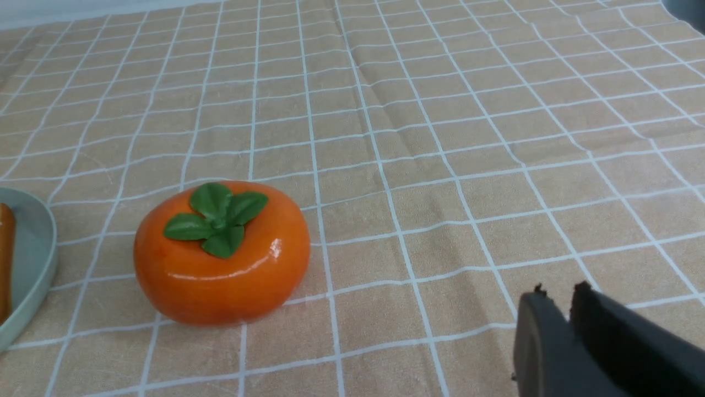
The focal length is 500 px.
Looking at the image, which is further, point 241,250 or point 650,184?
point 650,184

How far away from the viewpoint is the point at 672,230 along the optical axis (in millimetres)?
299

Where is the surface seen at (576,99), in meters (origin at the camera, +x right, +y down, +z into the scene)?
(0.176, -0.089, 0.415)

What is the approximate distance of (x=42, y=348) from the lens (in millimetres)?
273

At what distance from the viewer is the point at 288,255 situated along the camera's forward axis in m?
0.25

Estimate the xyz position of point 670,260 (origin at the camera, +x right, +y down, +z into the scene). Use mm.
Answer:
(173, 30, 283)

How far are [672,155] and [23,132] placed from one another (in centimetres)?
53.2

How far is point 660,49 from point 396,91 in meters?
0.25

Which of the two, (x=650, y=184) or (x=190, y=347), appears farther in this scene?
(x=650, y=184)

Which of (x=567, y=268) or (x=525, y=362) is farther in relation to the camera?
(x=567, y=268)

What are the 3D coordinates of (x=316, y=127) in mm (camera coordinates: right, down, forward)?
(-39, -68, 420)

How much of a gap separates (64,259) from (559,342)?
32.5cm

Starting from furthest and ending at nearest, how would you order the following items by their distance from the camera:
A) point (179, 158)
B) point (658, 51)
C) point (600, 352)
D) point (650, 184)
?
point (658, 51) → point (179, 158) → point (650, 184) → point (600, 352)

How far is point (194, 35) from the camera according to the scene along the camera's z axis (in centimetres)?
59.1

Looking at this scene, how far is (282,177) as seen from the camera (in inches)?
14.62

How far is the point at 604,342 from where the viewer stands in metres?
0.09

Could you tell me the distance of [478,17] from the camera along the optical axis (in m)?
0.56

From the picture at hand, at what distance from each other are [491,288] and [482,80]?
239 millimetres

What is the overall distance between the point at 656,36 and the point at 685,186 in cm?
23.2

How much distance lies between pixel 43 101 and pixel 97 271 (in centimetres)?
27.6

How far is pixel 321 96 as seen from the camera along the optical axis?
1.498ft

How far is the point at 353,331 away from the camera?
26.5cm

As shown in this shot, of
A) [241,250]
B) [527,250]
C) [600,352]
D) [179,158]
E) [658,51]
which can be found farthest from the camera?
[658,51]
